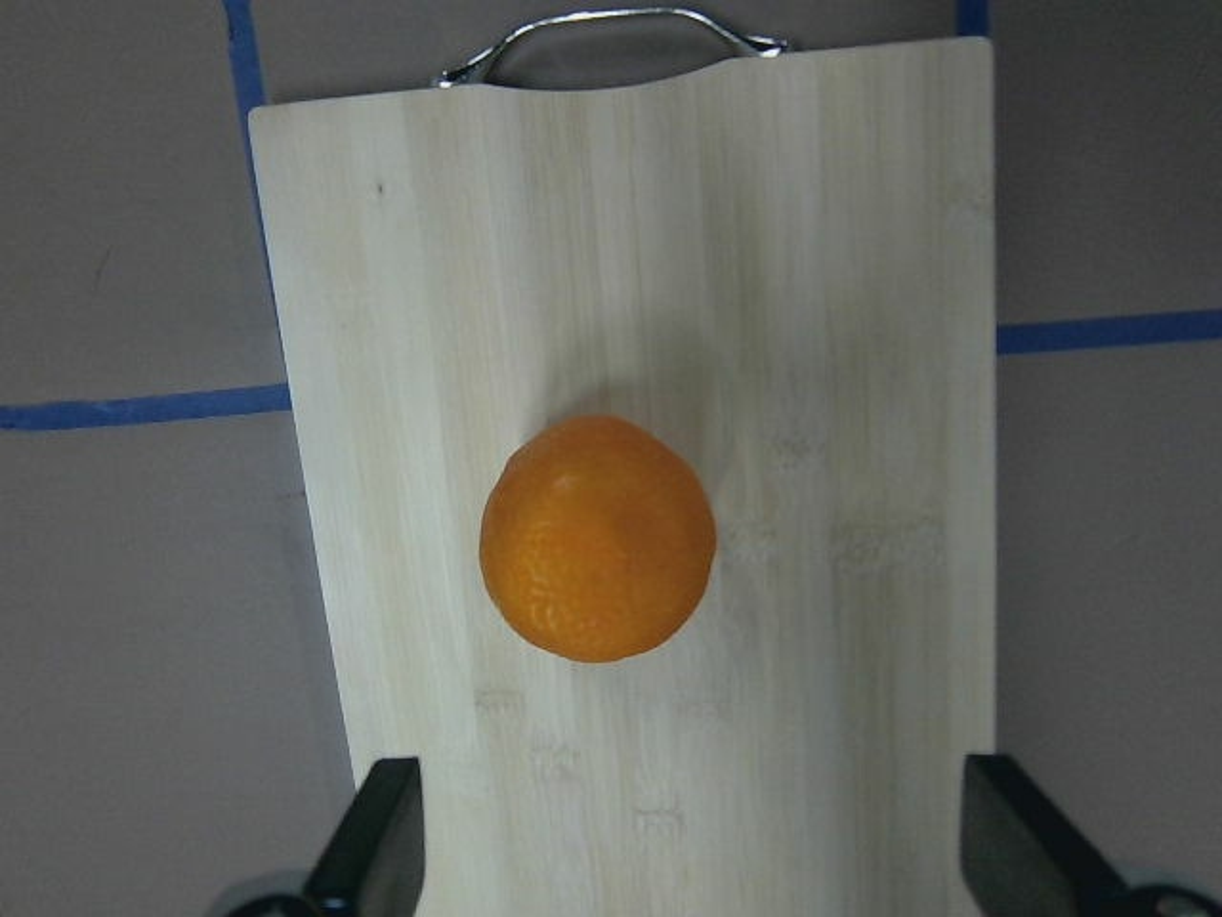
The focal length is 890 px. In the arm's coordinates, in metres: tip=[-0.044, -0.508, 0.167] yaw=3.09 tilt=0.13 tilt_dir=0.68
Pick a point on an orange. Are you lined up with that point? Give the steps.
Orange: pixel (596, 533)
Going straight down, the gripper lands at: (693, 598)
Gap right in the image ≈ -0.026 m
Gap up in the image ≈ 0.022 m
Image right, in the arm's axes = (cos(yaw), sin(yaw)) = (cos(3.09), sin(3.09)) = (-0.999, 0.052)
Image up, in the arm's axes = (-sin(yaw), cos(yaw)) = (-0.052, -0.999)
Move = gap right * image right + gap up * image up = -0.026 * (-0.999, 0.052) + 0.022 * (-0.052, -0.999) = (0.025, -0.023) m
New position = tip + move = (-0.044, -0.508) + (0.025, -0.023) = (-0.019, -0.531) m
Length of the move = sqrt(0.025^2 + (-0.023)^2) = 0.034 m
Lined up (within 0.02 m)? 0.034 >= 0.02, so no
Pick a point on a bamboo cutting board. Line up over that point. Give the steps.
Bamboo cutting board: pixel (732, 256)
Going straight down, the gripper lands at: (693, 598)
Gap right in the image ≈ 0.012 m
Gap up in the image ≈ 0.096 m
Image right, in the arm's axes = (cos(yaw), sin(yaw)) = (cos(3.09), sin(3.09)) = (-0.999, 0.052)
Image up, in the arm's axes = (-sin(yaw), cos(yaw)) = (-0.052, -0.999)
Move = gap right * image right + gap up * image up = 0.012 * (-0.999, 0.052) + 0.096 * (-0.052, -0.999) = (-0.017, -0.095) m
New position = tip + move = (-0.044, -0.508) + (-0.017, -0.095) = (-0.061, -0.603) m
Length of the move = sqrt((-0.017)^2 + (-0.095)^2) = 0.097 m
Lined up to begin with (within 0.02 m)? 0.097 >= 0.02, so no
